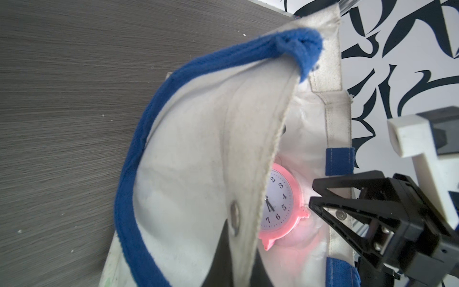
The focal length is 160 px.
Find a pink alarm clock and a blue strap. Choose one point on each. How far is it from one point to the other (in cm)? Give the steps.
Pink alarm clock: pixel (284, 211), depth ≈ 22.1 cm
Blue strap: pixel (341, 275), depth ≈ 19.3 cm
Difference across the image ≈ 8.5 cm
Depth difference = 22.1 − 19.3 = 2.8 cm
Total distance = √(difference across the image² + depth difference²) = √(8.5² + 2.8²) = 8.9 cm
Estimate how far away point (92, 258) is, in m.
0.219
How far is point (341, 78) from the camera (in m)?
0.184
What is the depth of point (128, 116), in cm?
26.6
